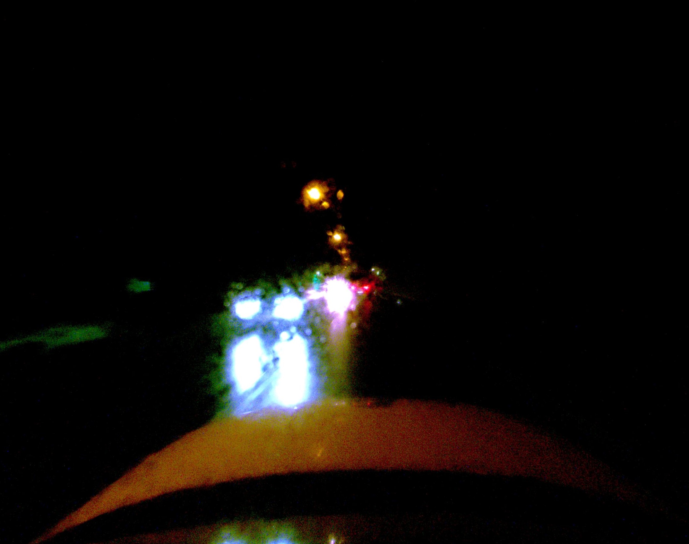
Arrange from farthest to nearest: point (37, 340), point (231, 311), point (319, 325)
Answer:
point (231, 311) > point (319, 325) > point (37, 340)

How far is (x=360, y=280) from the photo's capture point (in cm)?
2904

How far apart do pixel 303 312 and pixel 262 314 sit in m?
1.63

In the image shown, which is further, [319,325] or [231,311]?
[231,311]

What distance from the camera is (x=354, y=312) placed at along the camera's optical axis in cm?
2880

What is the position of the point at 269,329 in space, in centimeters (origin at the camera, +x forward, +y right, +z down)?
(1270, -304, 231)

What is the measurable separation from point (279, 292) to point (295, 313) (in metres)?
1.08

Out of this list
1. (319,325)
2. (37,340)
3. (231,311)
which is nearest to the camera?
(37,340)

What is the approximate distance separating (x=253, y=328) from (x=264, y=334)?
20.2 inches

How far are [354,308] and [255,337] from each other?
17.1 m

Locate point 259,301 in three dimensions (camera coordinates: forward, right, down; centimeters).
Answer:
(1275, -342, 121)

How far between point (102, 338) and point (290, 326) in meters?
6.00

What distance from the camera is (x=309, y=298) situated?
519 inches

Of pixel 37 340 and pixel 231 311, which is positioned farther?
pixel 231 311

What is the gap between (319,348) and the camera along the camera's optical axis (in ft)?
25.2

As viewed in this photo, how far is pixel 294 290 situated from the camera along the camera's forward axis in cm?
1294

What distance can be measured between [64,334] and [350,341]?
21.2 feet

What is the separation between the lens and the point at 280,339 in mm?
12592

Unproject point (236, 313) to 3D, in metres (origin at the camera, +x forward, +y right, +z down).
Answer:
(15.63, -5.33, 2.01)

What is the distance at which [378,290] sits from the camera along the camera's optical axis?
28.9m

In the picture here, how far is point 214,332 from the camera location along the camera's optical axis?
34.2ft

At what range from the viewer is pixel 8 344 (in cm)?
619
